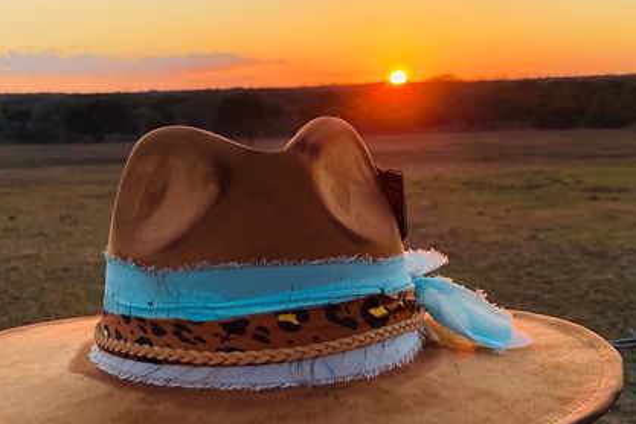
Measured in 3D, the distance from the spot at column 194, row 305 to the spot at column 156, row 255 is 1.5 inches.
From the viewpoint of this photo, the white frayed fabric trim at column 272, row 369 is 26.5 inches away.
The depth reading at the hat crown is 26.6 inches.
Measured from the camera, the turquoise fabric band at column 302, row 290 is 26.4 inches away.
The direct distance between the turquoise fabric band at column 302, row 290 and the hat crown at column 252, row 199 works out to 2.3 inches.
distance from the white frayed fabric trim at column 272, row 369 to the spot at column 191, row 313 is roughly 2.1 inches
